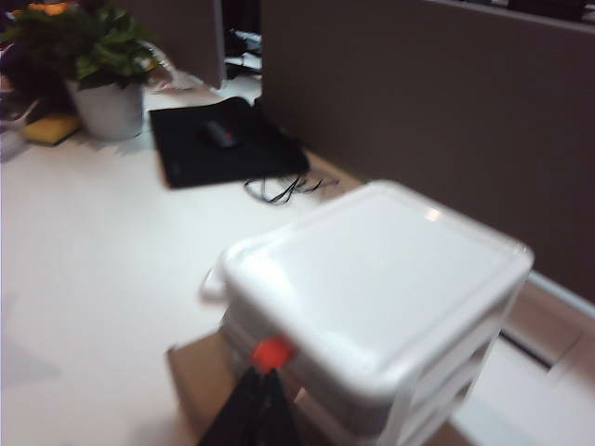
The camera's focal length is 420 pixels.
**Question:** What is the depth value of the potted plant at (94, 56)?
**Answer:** ~75.5 centimetres

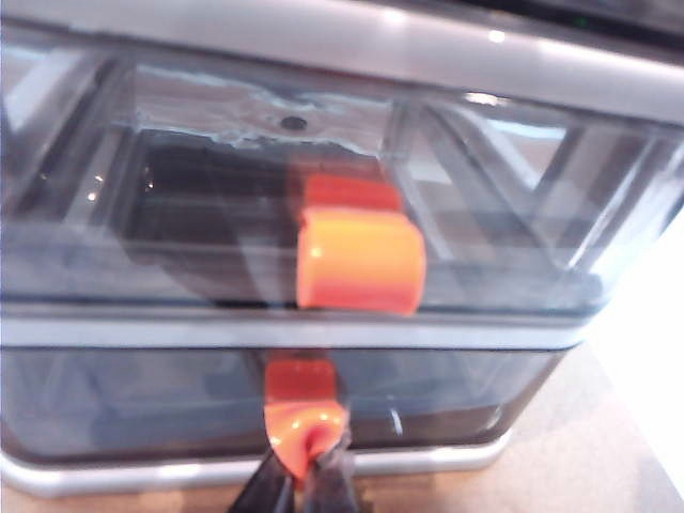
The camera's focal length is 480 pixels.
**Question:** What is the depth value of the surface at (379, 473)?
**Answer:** ~22.0 centimetres

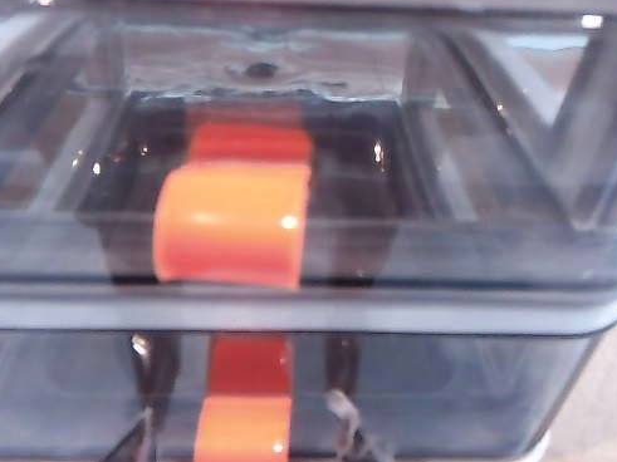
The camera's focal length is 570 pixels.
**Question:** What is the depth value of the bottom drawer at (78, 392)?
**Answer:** ~11.1 centimetres

